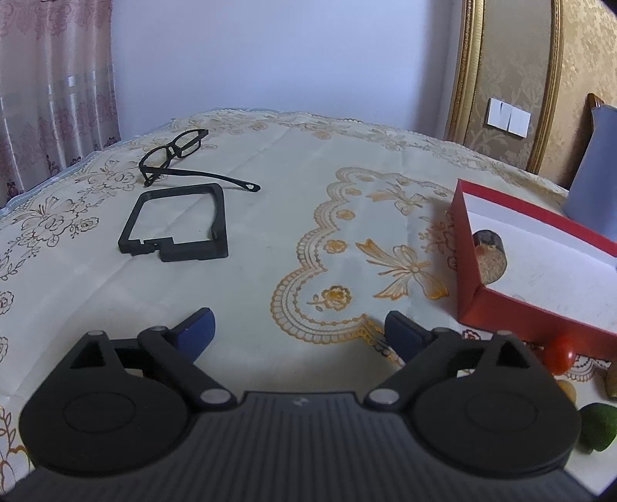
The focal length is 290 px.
Query: depth from camera for the surface at (108,350)
Result: ~71 millimeters
Query: Which is nearer to the camera, would you say: the surface at (344,236) or the surface at (78,145)?
Result: the surface at (344,236)
Query: Tell me the distance between the camera and the surface at (311,216).
Result: ~260 millimeters
Query: Please report the distance between the lens and the surface at (127,180).
Result: ~309 millimeters
Query: Which is nearer to us in this shot, the surface at (215,243) or the surface at (320,99)?
Result: the surface at (215,243)
